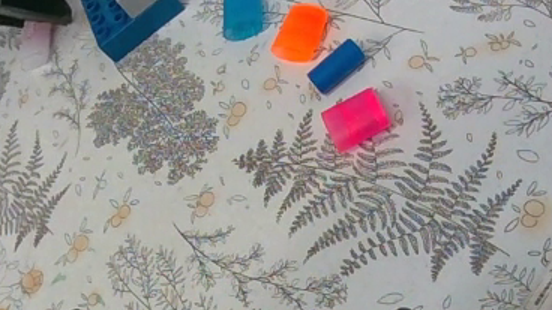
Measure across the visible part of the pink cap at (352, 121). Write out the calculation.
Actual span: about 3.0 cm
Edge pixels: (329, 134), (382, 107)
Apparent span = sqrt((382 - 329)^2 + (134 - 107)^2) = 59 px
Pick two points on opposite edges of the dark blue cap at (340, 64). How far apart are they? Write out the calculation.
Actual span: about 3.1 cm
Edge pixels: (316, 86), (359, 48)
Apparent span = sqrt((359 - 316)^2 + (86 - 48)^2) = 57 px
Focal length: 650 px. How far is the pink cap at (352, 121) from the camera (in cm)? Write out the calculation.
Distance from the camera = focal length * actual span / apparent span = 650 * 3.0 / 59 = 33.1 cm
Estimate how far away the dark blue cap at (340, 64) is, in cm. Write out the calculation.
Distance from the camera = focal length * actual span / apparent span = 650 * 3.1 / 57 = 35.4 cm
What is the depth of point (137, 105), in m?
0.441
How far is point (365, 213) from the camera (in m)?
0.330
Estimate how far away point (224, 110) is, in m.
0.401
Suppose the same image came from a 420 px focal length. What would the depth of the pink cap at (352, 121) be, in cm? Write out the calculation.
Distance from the camera = focal length * actual span / apparent span = 420 * 3.0 / 59 = 21.4 cm
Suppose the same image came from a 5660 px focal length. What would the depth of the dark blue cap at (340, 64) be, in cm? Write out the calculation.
Distance from the camera = focal length * actual span / apparent span = 5660 * 3.1 / 57 = 307.8 cm
